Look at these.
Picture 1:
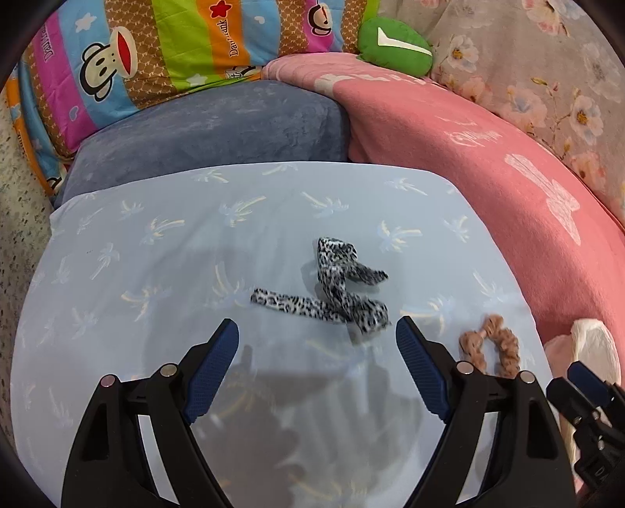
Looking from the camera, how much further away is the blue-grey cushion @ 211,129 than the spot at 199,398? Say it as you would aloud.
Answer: thirteen inches
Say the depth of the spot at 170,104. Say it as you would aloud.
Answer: twenty inches
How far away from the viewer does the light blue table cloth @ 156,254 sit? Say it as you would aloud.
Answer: eight inches
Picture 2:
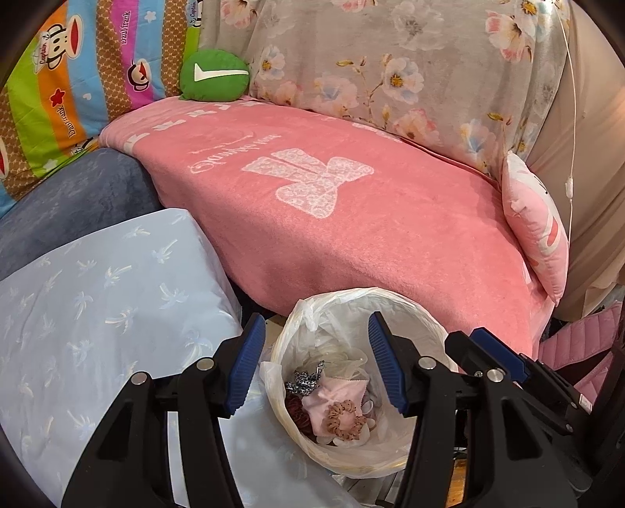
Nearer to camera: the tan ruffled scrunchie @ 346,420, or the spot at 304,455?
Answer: the spot at 304,455
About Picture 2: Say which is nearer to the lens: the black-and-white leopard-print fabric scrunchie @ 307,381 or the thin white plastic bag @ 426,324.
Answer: the thin white plastic bag
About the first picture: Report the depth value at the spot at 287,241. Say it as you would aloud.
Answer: nine inches
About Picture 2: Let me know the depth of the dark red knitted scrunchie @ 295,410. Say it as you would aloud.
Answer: thirteen inches
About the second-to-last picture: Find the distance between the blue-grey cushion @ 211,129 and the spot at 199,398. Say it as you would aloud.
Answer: nineteen inches
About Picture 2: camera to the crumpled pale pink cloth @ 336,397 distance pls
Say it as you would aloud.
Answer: fourteen inches
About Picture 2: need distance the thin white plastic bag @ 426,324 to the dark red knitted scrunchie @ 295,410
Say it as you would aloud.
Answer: ten inches
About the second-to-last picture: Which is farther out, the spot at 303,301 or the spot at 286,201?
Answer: the spot at 286,201
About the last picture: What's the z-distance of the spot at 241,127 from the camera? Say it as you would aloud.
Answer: twenty-five inches
